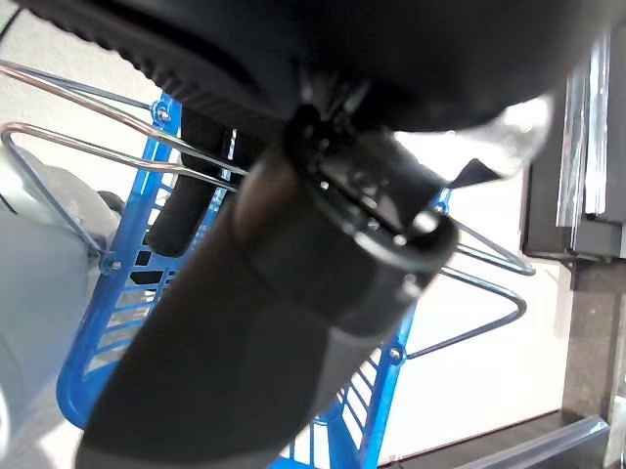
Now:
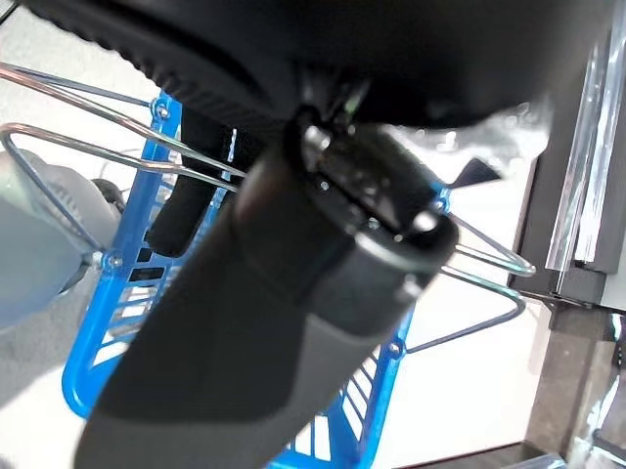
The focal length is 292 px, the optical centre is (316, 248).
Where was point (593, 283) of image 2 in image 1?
[609, 236]
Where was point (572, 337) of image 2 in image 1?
[596, 295]
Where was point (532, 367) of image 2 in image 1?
[558, 332]
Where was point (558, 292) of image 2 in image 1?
[574, 249]
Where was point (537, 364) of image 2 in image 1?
[563, 328]
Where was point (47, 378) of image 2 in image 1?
hidden
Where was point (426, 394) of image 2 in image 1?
[452, 368]
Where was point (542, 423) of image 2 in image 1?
[578, 387]
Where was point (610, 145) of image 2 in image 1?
[606, 88]
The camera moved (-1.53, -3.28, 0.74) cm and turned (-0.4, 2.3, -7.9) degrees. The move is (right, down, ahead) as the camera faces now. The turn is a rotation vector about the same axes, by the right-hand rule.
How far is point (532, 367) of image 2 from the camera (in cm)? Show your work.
Match in image 1: (558, 332)
Lens distortion: small
Without the rotation = (558, 332) rotated by (0.4, -2.3, 7.9) degrees = (525, 358)
Shift in y = 358 - 367 = -9 px, too small to triangulate
Depth by eye ~ 106.6 cm
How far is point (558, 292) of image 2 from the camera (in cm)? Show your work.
Match in image 1: (574, 249)
Lens distortion: small
Without the rotation = (574, 249) rotated by (0.4, -2.3, 7.9) degrees = (551, 280)
Shift in y = 280 - 292 = -12 px
Pixels from centre = 280 - 248 = 32 px
Depth = (focal length * move down - pixels from centre * move ahead) / shift = (292 * (-3.28) - 32 * 0.74) / (-12) = (-957.76 - 23.68) / (-12) = -981.44 / (-12) = 81.8 cm
